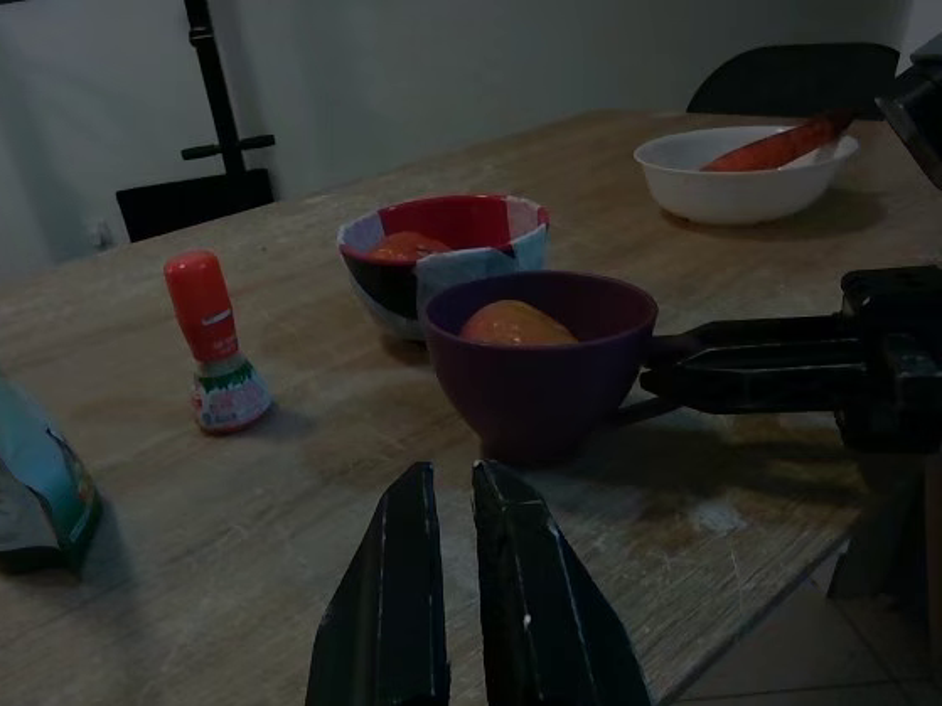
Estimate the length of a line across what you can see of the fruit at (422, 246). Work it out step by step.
Actual size ≈ 4.6 cm
Opposite edges: (376, 246), (449, 246)
Size in the image = 449 − 376 = 73 px
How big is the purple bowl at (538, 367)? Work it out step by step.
Actual size ≈ 8.4 cm
Opposite edges: (435, 367), (639, 367)
Size in the image = 639 − 435 = 204 px
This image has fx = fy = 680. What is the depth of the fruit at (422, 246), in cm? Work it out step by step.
Depth = focal length × actual size ÷ size in the image = 680 × 4.6 ÷ 73 = 42.8 cm
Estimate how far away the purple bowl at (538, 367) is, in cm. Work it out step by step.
Depth = focal length × actual size ÷ size in the image = 680 × 8.4 ÷ 204 = 28.0 cm
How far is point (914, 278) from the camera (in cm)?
26.2
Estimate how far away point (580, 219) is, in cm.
60.5
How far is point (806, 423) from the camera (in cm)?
31.2
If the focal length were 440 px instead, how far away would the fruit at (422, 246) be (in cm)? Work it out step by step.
Depth = focal length × actual size ÷ size in the image = 440 × 4.6 ÷ 73 = 27.7 cm
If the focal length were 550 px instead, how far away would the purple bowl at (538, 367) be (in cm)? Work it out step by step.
Depth = focal length × actual size ÷ size in the image = 550 × 8.4 ÷ 204 = 22.6 cm
